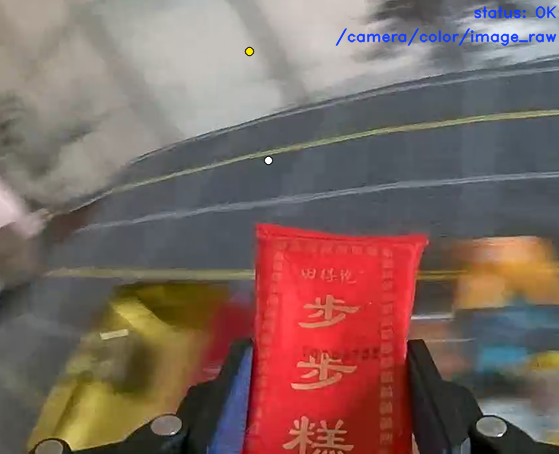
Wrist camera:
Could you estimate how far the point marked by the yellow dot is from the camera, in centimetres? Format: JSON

{"estimate_cm": 112.4}

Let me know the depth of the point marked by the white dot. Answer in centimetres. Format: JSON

{"estimate_cm": 57.3}

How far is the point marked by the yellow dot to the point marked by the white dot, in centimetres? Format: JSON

{"estimate_cm": 69.9}

